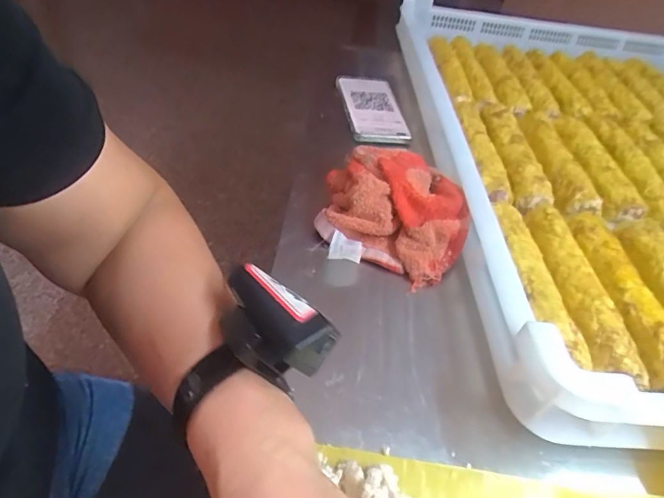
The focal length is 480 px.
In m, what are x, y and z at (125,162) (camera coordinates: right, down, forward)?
(-0.135, -0.057, 0.314)

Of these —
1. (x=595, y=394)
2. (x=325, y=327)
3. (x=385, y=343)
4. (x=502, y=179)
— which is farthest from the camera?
(x=502, y=179)

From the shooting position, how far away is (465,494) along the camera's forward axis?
0.308 metres

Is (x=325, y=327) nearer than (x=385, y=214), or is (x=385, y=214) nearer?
(x=325, y=327)

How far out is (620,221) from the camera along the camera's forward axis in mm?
508

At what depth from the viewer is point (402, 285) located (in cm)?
44.3

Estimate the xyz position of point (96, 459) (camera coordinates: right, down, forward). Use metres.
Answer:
(-0.207, 0.185, 0.422)

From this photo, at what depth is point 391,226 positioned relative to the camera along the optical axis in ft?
1.476

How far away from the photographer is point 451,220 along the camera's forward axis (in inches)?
17.42

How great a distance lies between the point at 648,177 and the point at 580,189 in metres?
0.101

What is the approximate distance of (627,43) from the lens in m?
0.856

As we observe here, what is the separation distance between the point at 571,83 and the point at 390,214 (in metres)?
0.428

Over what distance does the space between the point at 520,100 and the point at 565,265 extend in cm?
32.5

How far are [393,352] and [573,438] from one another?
13.6cm

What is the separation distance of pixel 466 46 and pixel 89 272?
622 millimetres

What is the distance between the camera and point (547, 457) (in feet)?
1.079

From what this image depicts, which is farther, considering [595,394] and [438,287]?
[438,287]

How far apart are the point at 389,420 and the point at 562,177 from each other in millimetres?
348

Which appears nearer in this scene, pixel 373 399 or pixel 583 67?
pixel 373 399

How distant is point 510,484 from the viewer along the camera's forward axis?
0.316 metres

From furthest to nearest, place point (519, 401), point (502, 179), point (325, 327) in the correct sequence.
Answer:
point (502, 179) → point (519, 401) → point (325, 327)

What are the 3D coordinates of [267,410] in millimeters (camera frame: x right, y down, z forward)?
(-33, 82, 242)

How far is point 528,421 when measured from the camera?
0.334 meters
